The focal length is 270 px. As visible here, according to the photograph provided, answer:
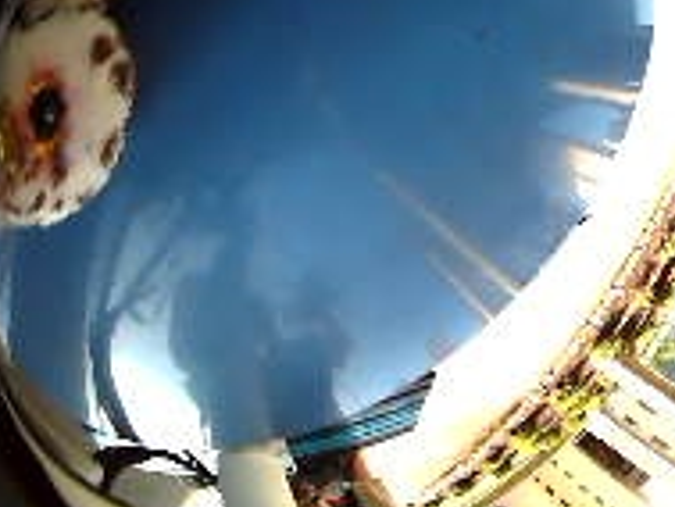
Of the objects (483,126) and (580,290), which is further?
(580,290)

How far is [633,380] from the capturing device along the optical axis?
2676mm

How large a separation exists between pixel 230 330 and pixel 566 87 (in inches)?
12.65

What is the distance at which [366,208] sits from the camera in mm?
161

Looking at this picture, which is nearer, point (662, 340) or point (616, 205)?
point (616, 205)

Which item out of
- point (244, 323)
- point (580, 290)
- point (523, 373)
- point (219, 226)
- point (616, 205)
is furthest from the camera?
point (523, 373)

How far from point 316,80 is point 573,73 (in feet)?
0.717

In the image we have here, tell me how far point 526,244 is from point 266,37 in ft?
0.906

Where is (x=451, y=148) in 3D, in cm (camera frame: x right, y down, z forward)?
(7.0, -6.6, 15.1)

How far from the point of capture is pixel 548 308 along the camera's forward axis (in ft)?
6.916

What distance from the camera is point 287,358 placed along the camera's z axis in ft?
0.697

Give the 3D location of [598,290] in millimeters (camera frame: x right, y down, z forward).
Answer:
(3183, 707, 2396)

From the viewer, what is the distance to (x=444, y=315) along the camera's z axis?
24.2 cm

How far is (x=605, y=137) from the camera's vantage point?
18.2 centimetres

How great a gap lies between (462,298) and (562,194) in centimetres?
15.5

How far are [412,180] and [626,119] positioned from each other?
0.335 meters

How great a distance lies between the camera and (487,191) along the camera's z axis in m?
0.178

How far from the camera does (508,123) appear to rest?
0.149 meters

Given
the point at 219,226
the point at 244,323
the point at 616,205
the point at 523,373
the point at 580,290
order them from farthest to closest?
the point at 523,373 > the point at 580,290 > the point at 616,205 > the point at 244,323 > the point at 219,226

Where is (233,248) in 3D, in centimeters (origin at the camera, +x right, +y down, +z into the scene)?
(-5.7, -0.1, 15.5)

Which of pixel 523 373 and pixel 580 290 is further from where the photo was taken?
pixel 523 373

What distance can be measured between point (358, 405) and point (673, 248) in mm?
6494

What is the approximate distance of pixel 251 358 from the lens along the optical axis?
20.3 cm
